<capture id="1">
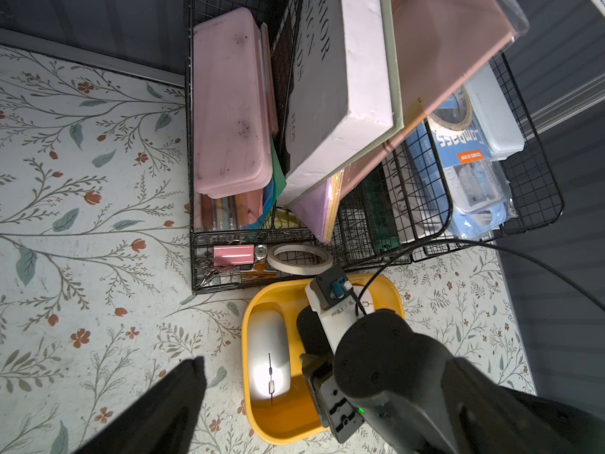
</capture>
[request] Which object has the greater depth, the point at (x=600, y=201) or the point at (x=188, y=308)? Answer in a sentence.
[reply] Ranking the point at (x=600, y=201) and the point at (x=188, y=308) by depth, the farther comes out as the point at (x=600, y=201).
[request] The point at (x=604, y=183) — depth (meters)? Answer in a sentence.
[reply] The point at (x=604, y=183) has a depth from the camera of 0.483 m.
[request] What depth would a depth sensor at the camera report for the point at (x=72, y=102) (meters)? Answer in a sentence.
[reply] Relative to the camera, the point at (x=72, y=102) sits at a depth of 0.346 m.
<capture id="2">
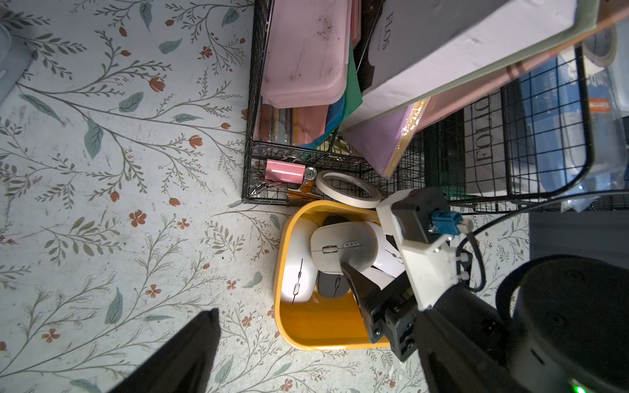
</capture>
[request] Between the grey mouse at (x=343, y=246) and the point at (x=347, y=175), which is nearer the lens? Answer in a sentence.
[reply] Of the two, the point at (x=347, y=175) and the grey mouse at (x=343, y=246), the one nearest the camera is the grey mouse at (x=343, y=246).
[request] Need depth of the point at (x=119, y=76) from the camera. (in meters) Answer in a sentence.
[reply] The estimated depth of the point at (x=119, y=76) from the camera is 0.251 m.
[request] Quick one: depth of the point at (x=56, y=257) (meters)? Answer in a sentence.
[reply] The point at (x=56, y=257) lies at roughly 0.223 m from the camera.
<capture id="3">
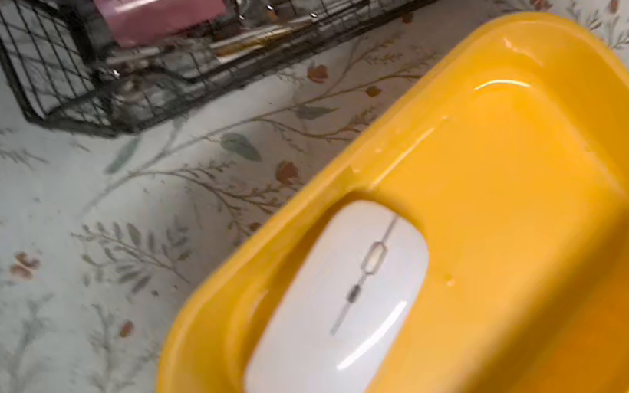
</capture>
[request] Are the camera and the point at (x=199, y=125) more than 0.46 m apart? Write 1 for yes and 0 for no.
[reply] 0
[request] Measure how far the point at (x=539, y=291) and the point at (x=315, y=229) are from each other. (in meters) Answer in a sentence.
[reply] The distance of the point at (x=539, y=291) from the point at (x=315, y=229) is about 0.124 m.
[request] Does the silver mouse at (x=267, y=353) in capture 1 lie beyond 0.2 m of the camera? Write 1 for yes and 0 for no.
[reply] 1
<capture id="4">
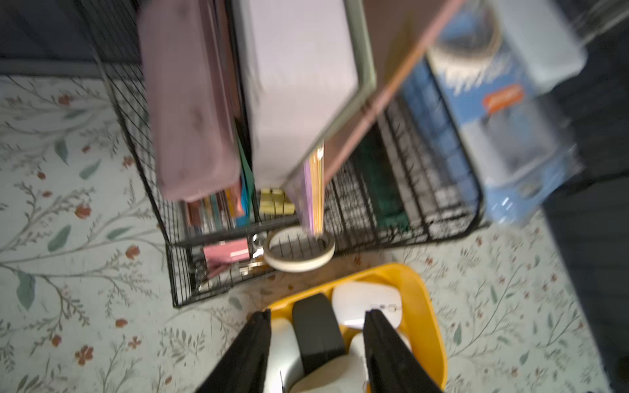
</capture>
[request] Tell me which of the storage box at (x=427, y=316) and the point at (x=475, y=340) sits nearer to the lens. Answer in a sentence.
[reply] Of the point at (x=475, y=340) and the storage box at (x=427, y=316), the one nearer the lens is the storage box at (x=427, y=316).
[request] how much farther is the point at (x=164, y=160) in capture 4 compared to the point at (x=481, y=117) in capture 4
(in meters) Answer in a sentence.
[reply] The range offset of the point at (x=164, y=160) in capture 4 beyond the point at (x=481, y=117) in capture 4 is 0.057 m.
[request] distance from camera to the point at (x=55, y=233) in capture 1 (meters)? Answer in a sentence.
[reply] In camera coordinates, the point at (x=55, y=233) in capture 1 has a depth of 0.306 m.
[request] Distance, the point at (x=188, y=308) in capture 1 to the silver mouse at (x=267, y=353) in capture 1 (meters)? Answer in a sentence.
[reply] The silver mouse at (x=267, y=353) in capture 1 lies at a distance from the point at (x=188, y=308) in capture 1 of about 0.113 m.
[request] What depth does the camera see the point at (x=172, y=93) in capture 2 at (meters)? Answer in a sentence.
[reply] From where the picture was taken, the point at (x=172, y=93) in capture 2 is about 0.270 m away.
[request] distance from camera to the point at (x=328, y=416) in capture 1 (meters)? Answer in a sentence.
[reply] The camera is separated from the point at (x=328, y=416) in capture 1 by 0.234 m.
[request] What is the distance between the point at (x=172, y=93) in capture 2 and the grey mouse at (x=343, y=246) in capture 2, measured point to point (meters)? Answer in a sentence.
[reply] Going straight from the point at (x=172, y=93) in capture 2 to the grey mouse at (x=343, y=246) in capture 2 covers 0.273 m.
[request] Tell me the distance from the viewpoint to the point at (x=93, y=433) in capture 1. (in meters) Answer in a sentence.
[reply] Seen from the camera, the point at (x=93, y=433) in capture 1 lies at a depth of 0.275 m.
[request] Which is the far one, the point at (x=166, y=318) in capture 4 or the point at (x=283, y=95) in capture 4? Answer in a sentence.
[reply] Of the point at (x=166, y=318) in capture 4 and the point at (x=283, y=95) in capture 4, the camera is farther from the point at (x=166, y=318) in capture 4.
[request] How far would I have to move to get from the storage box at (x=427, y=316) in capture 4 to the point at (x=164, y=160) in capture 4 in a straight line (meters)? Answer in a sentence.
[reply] The segment joining the storage box at (x=427, y=316) in capture 4 and the point at (x=164, y=160) in capture 4 has a length of 0.354 m.
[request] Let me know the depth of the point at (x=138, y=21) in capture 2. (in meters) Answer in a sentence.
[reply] The depth at the point at (x=138, y=21) in capture 2 is 0.261 m.
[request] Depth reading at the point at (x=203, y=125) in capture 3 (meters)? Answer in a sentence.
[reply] Relative to the camera, the point at (x=203, y=125) in capture 3 sits at a depth of 0.290 m.
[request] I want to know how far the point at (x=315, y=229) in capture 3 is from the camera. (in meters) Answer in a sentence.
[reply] The distance from the camera to the point at (x=315, y=229) in capture 3 comes out to 0.277 m.
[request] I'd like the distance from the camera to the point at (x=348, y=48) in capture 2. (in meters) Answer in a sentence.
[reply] The distance from the camera to the point at (x=348, y=48) in capture 2 is 0.202 m.
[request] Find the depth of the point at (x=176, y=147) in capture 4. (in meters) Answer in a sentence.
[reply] The picture puts the point at (x=176, y=147) in capture 4 at a depth of 0.198 m.
